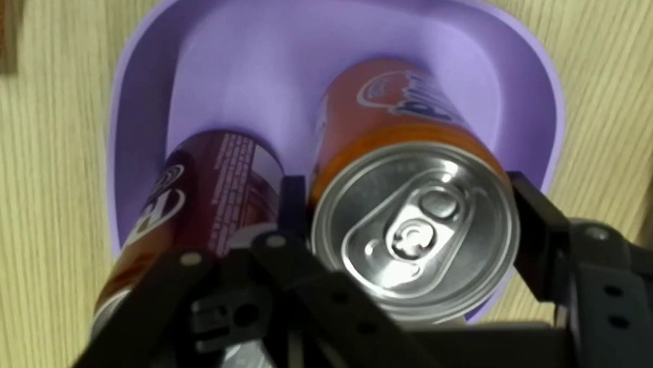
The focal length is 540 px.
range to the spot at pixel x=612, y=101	25.4 cm.
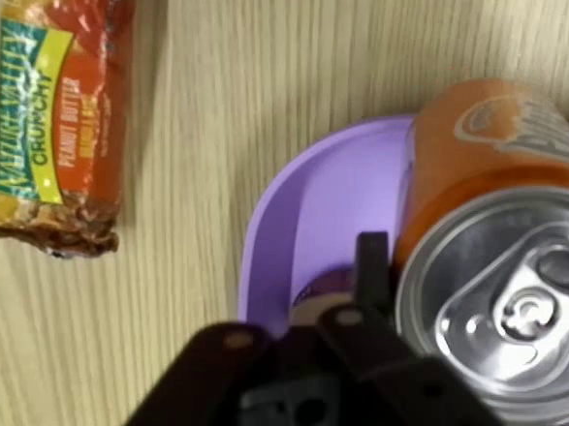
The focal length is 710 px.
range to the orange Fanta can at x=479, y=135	16.4 cm.
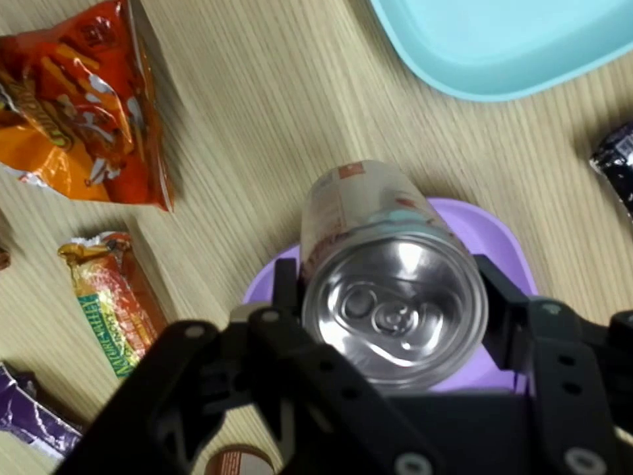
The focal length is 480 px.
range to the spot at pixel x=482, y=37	27.3 cm.
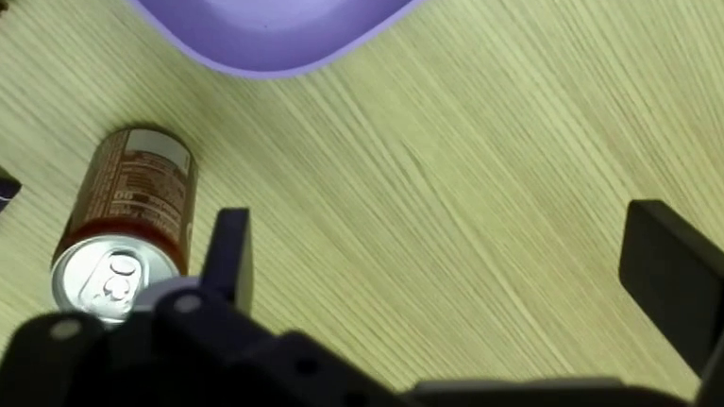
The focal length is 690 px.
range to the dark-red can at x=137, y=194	29.6 cm.
